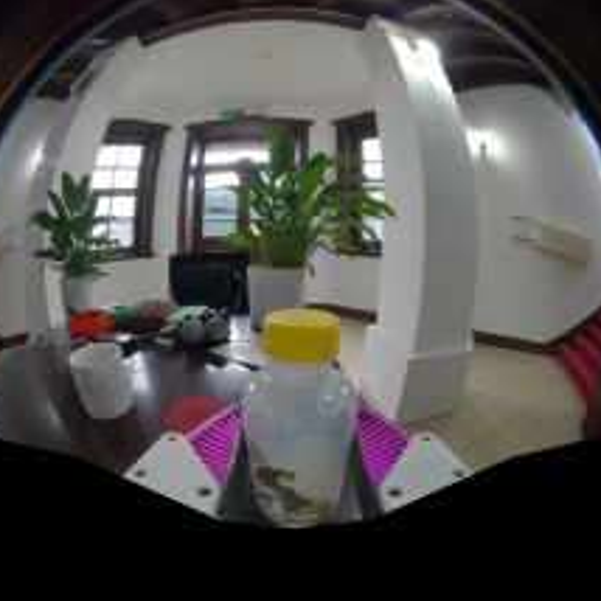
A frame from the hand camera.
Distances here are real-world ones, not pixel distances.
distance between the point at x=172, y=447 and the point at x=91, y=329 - 62.2cm
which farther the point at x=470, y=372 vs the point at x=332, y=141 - the point at x=332, y=141
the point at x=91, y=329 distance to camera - 46.0cm
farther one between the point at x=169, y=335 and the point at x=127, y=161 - the point at x=127, y=161
